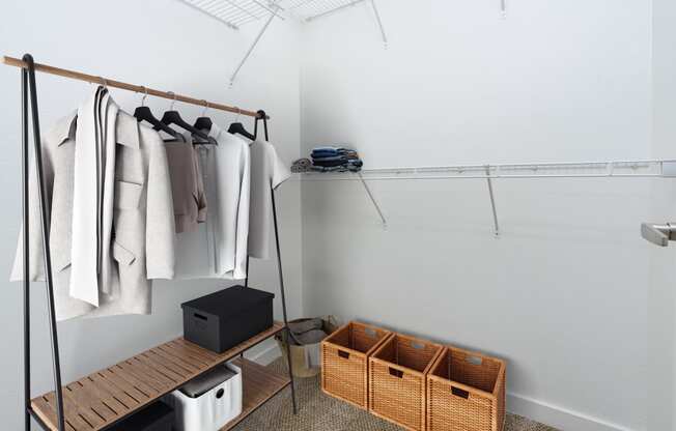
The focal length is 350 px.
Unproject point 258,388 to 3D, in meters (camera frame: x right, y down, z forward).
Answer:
(-0.40, 0.88, 1.79)

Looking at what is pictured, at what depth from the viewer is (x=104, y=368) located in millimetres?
1578

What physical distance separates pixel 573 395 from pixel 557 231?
81 centimetres

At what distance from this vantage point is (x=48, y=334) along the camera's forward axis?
1425mm

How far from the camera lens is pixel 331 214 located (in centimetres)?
243

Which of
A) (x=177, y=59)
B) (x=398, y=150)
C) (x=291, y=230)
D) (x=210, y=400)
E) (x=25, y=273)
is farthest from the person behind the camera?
(x=291, y=230)

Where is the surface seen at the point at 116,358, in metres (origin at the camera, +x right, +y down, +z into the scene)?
(-1.02, 0.66, 1.62)

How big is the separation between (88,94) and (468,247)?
76.4 inches

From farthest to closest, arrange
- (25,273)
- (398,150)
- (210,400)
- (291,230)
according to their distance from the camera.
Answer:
(291,230) > (398,150) > (210,400) > (25,273)

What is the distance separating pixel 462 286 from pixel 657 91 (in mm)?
1199

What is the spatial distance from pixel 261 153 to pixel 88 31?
0.85 meters

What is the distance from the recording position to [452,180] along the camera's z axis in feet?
6.35

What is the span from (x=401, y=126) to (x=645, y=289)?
4.56 feet

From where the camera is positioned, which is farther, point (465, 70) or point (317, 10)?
point (317, 10)

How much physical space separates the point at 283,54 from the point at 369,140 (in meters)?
0.86

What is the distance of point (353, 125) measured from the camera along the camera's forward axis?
2264 millimetres

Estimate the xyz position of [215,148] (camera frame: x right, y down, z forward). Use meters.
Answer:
(-0.55, -0.30, 1.57)

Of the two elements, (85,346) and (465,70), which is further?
(465,70)

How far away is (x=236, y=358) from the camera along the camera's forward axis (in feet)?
6.77

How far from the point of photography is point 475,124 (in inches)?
72.8

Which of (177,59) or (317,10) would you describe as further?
(317,10)

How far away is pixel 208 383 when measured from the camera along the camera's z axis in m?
1.54

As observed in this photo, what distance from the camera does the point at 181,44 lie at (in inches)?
70.6
